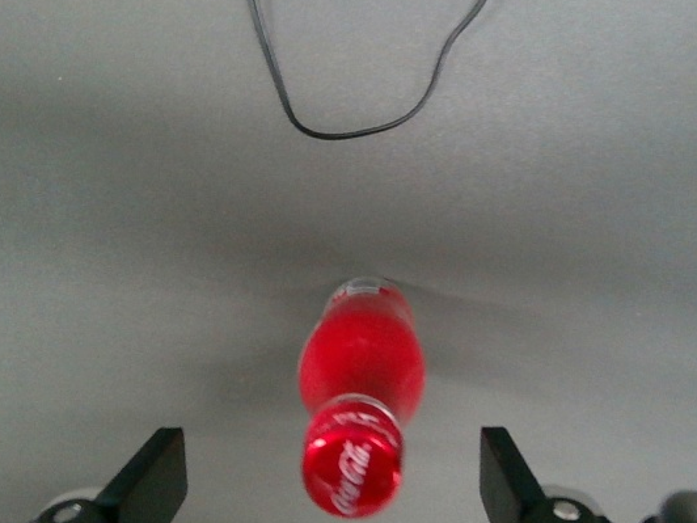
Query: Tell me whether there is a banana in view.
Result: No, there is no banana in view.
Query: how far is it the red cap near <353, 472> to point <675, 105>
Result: 28.6 cm.
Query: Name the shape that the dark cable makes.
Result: A U-shaped curve
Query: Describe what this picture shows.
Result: A red bottle with a shiny red cap bearing white lettering stands on a plain grey surface between two black gripper fingers, with a dark cable looping in at the top.
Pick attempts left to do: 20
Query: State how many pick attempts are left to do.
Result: 20 pick attempts
